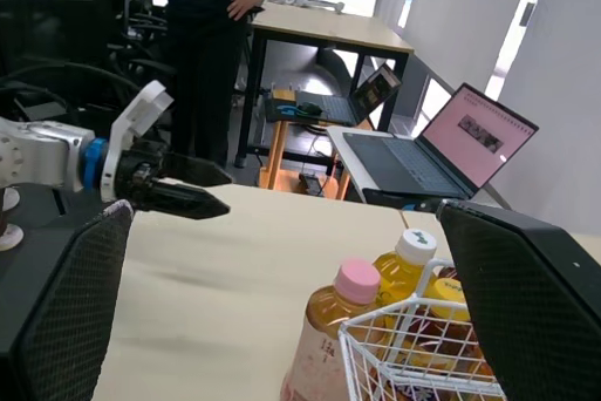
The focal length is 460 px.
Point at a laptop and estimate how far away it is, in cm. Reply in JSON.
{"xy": [475, 134], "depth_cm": 116.5}
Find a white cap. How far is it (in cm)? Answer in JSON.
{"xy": [417, 245], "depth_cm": 36.6}
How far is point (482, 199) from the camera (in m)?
1.107
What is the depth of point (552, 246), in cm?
7.2
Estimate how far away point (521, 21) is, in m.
1.320
